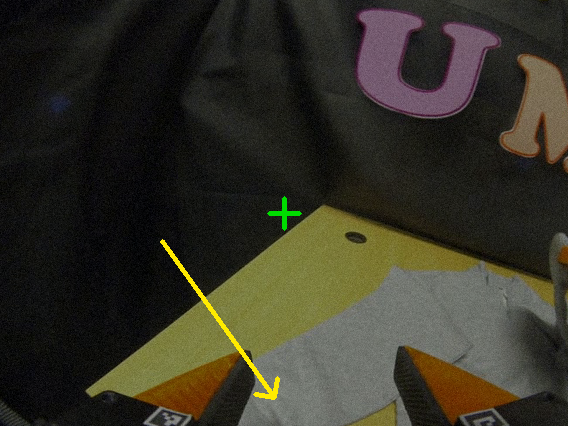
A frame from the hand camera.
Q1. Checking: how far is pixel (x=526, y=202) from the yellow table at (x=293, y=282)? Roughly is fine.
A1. distance from pixel (x=526, y=202) to the yellow table at (x=293, y=282) is roughly 23 inches

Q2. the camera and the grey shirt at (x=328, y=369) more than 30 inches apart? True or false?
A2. false

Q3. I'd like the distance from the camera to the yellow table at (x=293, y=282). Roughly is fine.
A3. The yellow table at (x=293, y=282) appears at a camera distance of 18 inches.

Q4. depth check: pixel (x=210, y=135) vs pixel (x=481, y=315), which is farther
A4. Comparing pixel (x=481, y=315) and pixel (x=210, y=135), the more distant object is pixel (x=210, y=135).

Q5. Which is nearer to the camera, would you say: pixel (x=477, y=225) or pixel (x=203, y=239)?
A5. Of pixel (x=477, y=225) and pixel (x=203, y=239), the shallower in depth is pixel (x=477, y=225).

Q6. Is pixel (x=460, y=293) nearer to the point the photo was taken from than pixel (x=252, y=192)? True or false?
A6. true

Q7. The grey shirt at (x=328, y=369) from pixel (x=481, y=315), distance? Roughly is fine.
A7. The 3D distance between the grey shirt at (x=328, y=369) and pixel (x=481, y=315) comes to 13 inches.

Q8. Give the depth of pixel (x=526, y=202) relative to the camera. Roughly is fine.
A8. In camera coordinates, pixel (x=526, y=202) has a depth of 19 inches.

